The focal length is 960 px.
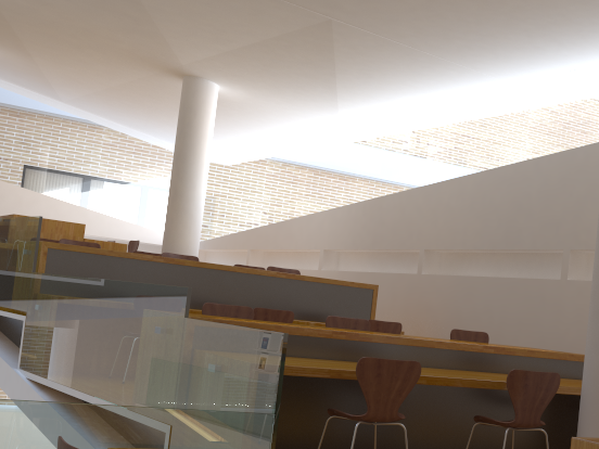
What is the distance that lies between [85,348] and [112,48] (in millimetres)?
5449

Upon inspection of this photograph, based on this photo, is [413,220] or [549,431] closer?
[549,431]

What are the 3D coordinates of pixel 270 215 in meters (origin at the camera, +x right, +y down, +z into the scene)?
(-0.40, -0.13, 13.77)

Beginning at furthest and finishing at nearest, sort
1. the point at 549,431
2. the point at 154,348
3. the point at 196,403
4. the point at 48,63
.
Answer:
the point at 48,63, the point at 549,431, the point at 154,348, the point at 196,403

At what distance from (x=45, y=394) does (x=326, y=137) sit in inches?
248

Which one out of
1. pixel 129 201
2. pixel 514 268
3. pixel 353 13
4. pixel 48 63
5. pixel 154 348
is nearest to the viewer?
pixel 154 348

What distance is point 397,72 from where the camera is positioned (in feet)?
31.0

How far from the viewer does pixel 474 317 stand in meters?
9.09

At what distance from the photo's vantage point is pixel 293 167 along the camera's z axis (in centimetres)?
1334

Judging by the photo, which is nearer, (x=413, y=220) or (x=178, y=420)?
(x=178, y=420)

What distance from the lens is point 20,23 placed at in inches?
439

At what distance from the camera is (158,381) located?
219 inches

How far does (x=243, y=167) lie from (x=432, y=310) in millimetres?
5856

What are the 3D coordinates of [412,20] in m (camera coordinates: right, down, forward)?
(0.94, -1.68, 7.94)

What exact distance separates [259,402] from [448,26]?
440 centimetres

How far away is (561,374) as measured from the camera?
668 centimetres

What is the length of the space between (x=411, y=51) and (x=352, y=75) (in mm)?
1235

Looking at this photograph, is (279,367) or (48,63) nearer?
(279,367)

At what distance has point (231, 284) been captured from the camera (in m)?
8.61

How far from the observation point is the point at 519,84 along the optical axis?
9.06 m

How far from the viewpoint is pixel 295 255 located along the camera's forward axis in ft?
43.0

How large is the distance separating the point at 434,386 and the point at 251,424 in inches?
80.4

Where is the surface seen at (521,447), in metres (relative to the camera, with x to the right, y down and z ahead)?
(1.51, 1.53, 6.44)
